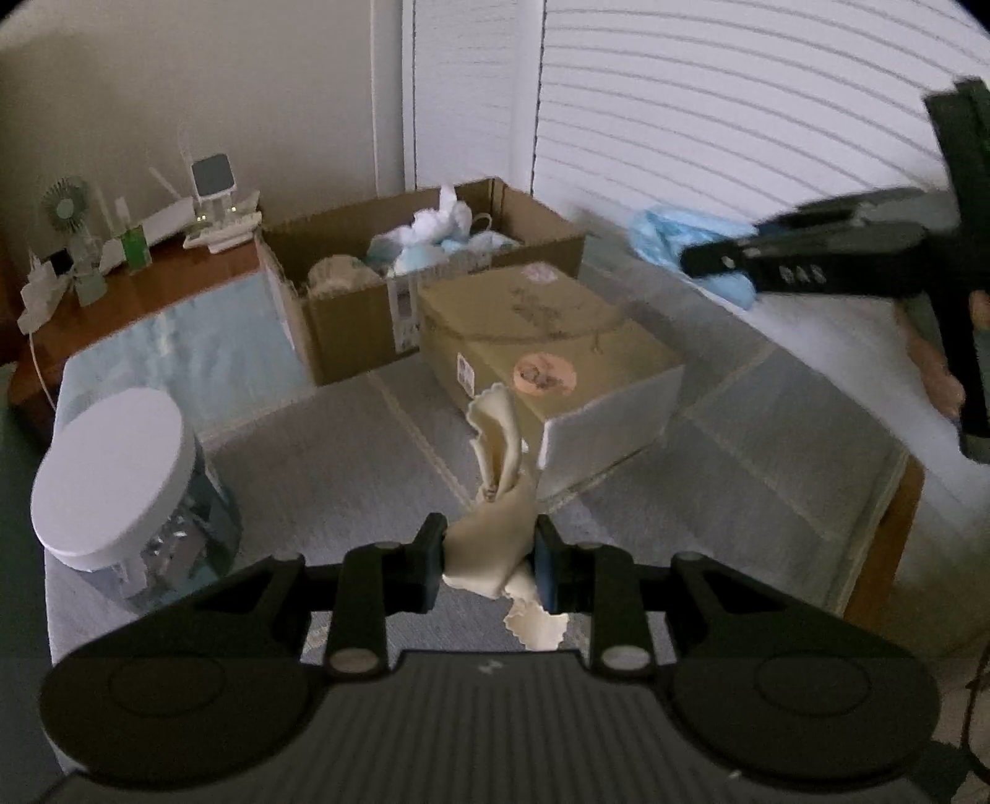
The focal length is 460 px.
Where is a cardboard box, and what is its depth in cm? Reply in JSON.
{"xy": [596, 386], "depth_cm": 20.6}
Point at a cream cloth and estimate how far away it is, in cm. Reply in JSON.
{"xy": [486, 548], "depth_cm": 12.8}
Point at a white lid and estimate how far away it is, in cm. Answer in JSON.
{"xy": [115, 473], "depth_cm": 14.8}
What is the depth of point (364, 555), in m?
0.095
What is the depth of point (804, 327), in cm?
33.1
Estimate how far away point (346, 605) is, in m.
0.074
